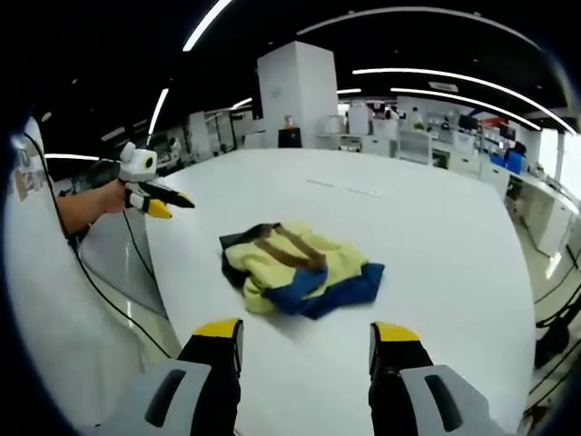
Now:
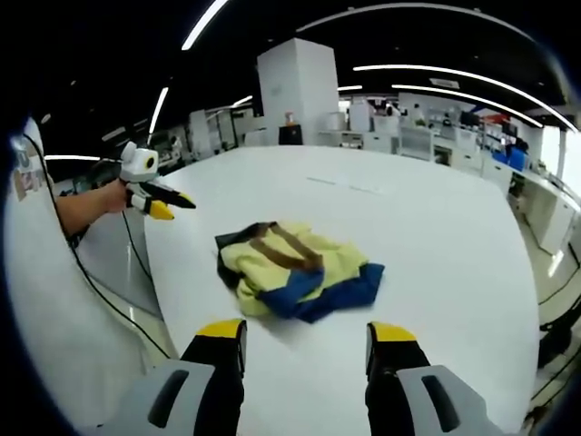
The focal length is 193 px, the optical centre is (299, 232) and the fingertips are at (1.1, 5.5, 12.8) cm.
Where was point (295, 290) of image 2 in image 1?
[300, 288]
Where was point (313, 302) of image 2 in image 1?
[317, 299]
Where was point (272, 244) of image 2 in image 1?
[277, 244]
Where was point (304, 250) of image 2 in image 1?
[308, 250]
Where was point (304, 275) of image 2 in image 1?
[308, 273]
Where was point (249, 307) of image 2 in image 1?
[254, 305]
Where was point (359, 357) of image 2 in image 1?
[361, 355]
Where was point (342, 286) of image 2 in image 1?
[345, 284]
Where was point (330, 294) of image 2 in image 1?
[334, 292]
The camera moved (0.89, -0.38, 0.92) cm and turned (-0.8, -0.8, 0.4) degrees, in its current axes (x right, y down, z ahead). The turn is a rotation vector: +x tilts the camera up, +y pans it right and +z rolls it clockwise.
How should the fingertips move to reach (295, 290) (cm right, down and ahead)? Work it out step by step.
Match in image 1: (300, 288)
Lens distortion: small
Without the rotation = (300, 288) rotated by (0.8, 0.8, -0.4) degrees = (303, 285)
Shift in x = 303 - 295 = 8 px, too small to triangulate
Depth ≈ 21.7 cm
Right of the camera ≈ -0.4 cm
Down from the camera ≈ 6.8 cm
From the fingertips = (right, down, depth) - fingertips = (-0.4, 6.8, 21.7) - (1.1, 5.5, 12.8) = (-1.5, 1.3, 8.9) cm
Between the fingers? no
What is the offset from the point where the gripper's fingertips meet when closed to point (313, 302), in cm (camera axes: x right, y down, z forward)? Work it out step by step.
Match in image 1: (317, 299)
Lens distortion: small
Without the rotation = (317, 299) rotated by (0.8, 0.8, -0.4) degrees = (320, 296)
Shift in x = 320 - 313 = 7 px, too small to triangulate
Depth ≈ 22.5 cm
Right of the camera ≈ 1.8 cm
Down from the camera ≈ 8.5 cm
From the fingertips = (right, down, depth) - fingertips = (1.8, 8.5, 22.5) - (1.1, 5.5, 12.8) = (0.7, 3.0, 9.7) cm
Between the fingers? no
